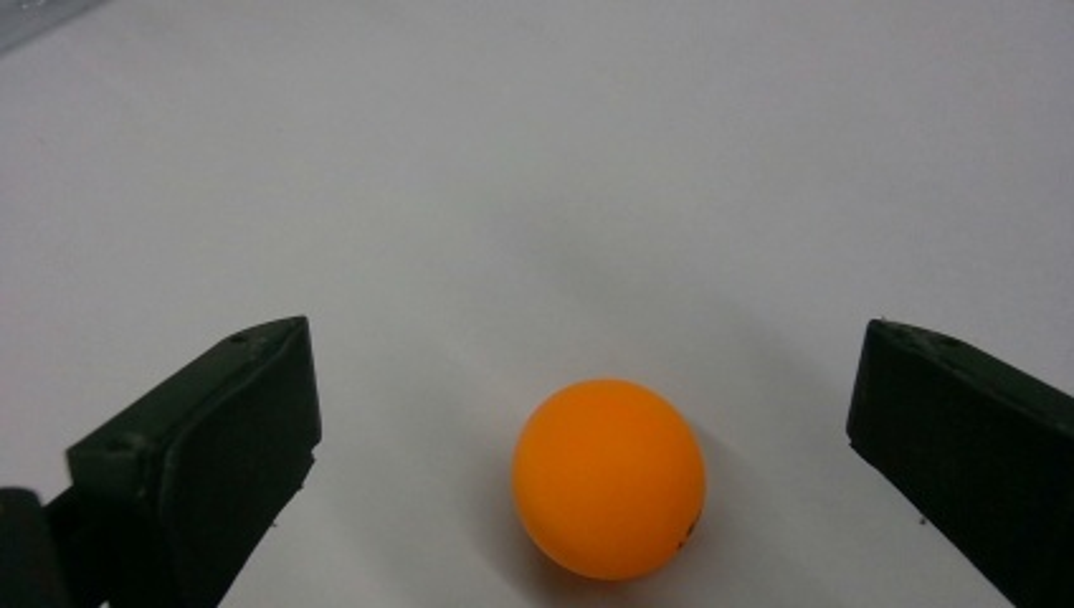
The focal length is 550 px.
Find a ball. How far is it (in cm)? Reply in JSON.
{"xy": [609, 480], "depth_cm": 10.1}
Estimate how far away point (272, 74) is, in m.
0.220
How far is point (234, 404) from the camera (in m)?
0.065
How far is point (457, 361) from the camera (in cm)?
15.3
